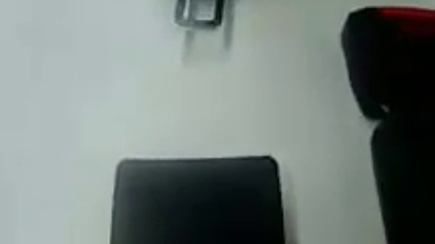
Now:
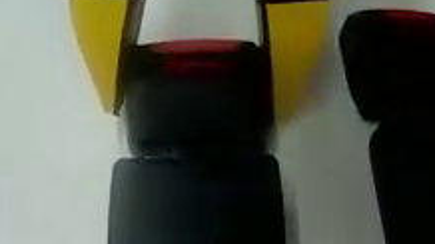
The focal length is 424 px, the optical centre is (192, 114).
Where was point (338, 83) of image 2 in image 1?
[339, 79]
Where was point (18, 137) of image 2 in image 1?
[22, 135]
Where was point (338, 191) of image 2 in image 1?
[339, 189]
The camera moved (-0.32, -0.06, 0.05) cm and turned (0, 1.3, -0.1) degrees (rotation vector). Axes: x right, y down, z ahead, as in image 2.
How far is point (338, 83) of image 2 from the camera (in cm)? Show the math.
Match in image 1: (339, 79)
Lens distortion: too large to triangulate
Depth ≈ 17.7 cm
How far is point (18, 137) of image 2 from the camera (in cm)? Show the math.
Match in image 1: (22, 135)
Lens distortion: too large to triangulate
Depth ≈ 17.0 cm
